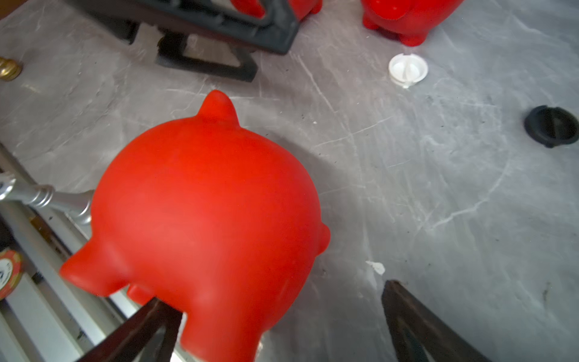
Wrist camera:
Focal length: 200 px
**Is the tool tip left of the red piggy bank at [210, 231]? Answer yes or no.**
No

